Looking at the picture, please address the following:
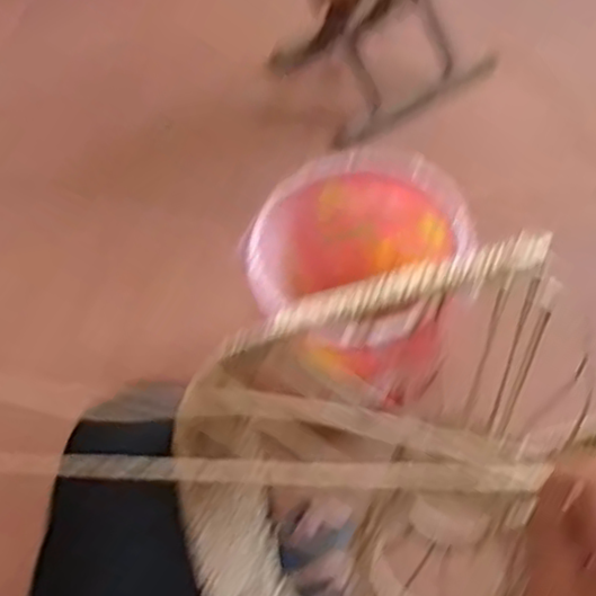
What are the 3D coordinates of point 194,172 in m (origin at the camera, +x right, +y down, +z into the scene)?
(-0.144, -0.188, 1.206)

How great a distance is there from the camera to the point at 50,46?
1.350 metres

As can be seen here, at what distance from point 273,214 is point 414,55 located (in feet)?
1.828

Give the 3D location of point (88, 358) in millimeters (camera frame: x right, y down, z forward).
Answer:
(-277, 86, 1135)

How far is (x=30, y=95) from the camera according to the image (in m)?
1.304

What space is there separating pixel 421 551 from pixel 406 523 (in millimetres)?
26

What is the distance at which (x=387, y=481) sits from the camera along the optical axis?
411 millimetres

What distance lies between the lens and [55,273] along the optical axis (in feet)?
3.917

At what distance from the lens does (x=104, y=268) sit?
1.186 meters

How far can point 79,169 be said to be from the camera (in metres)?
1.254

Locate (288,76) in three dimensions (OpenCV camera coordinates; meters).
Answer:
(-0.005, -0.384, 1.355)

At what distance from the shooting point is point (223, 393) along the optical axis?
463mm

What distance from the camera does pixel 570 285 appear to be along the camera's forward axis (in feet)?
3.394

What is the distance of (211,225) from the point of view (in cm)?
116.1
